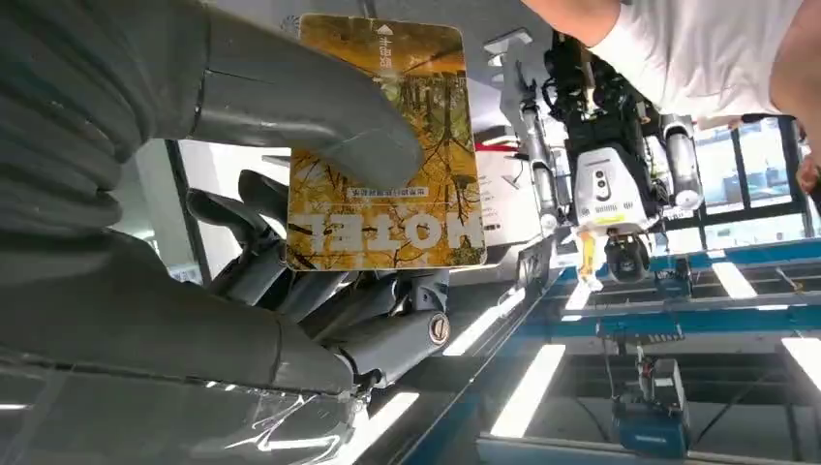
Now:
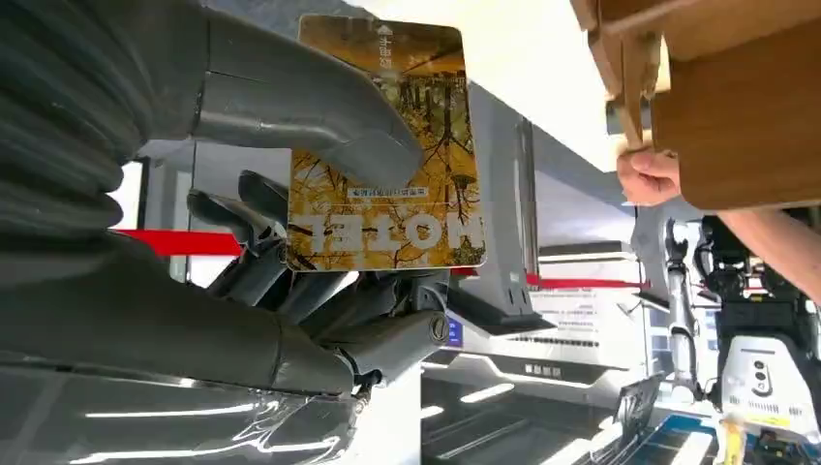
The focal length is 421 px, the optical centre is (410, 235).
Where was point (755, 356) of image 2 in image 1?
[596, 168]
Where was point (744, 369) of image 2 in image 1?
[590, 182]
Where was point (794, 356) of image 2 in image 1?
[623, 159]
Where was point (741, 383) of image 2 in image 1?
[588, 194]
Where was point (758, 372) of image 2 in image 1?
[599, 181]
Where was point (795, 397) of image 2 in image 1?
[627, 194]
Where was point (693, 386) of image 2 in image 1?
[555, 211]
